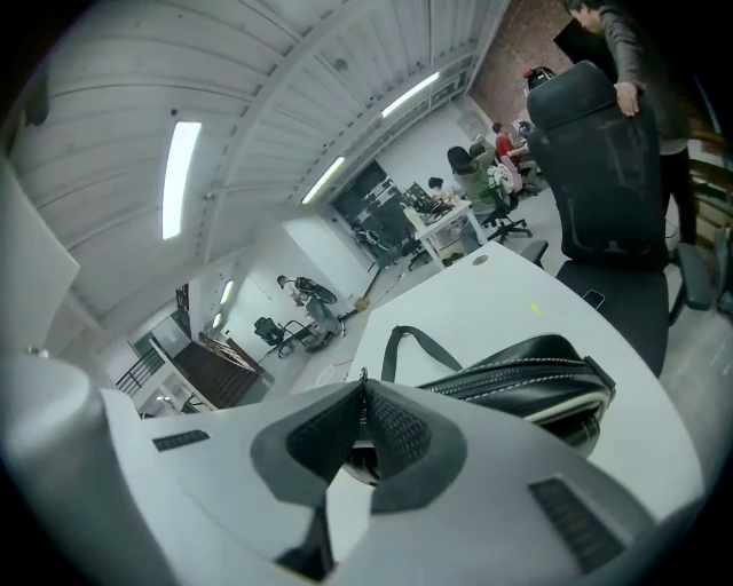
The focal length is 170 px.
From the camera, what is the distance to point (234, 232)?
9.056 feet

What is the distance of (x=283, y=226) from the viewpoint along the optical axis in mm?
3059

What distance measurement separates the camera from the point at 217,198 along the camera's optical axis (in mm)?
1570

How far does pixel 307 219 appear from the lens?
369.9cm

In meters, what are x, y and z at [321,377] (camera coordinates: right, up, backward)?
(-0.521, -0.950, -1.895)

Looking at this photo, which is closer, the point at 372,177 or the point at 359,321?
the point at 359,321

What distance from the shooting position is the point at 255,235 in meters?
3.289

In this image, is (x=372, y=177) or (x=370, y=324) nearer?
(x=370, y=324)

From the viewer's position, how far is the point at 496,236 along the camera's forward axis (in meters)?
1.810

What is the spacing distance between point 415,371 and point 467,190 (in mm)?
1971

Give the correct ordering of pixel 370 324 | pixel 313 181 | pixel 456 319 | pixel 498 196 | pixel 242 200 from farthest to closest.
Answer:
1. pixel 313 181
2. pixel 242 200
3. pixel 498 196
4. pixel 370 324
5. pixel 456 319

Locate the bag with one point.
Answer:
(515, 372)

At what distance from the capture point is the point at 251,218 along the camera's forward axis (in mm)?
2858

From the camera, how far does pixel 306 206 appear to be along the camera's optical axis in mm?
3888

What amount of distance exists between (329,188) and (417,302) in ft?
15.622

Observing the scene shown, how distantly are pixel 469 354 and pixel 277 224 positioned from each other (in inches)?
144.65

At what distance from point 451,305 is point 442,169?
4.626 metres

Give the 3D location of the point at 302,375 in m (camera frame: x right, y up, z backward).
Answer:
(-1.120, -1.423, -2.838)
